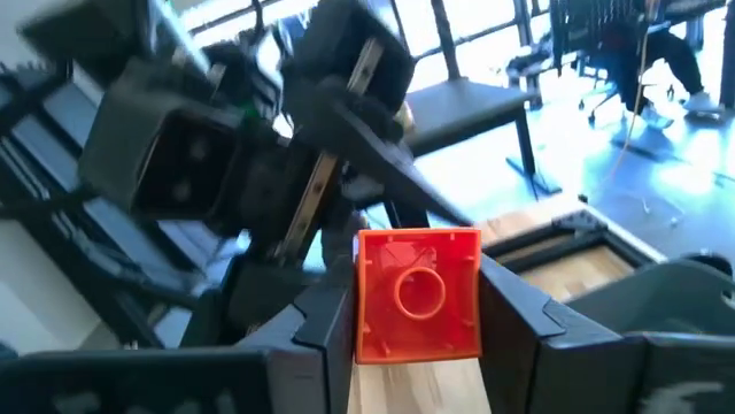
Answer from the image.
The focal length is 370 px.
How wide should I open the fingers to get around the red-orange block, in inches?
Probably around 1.1 inches.
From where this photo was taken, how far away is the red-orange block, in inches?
That's 3.7 inches.
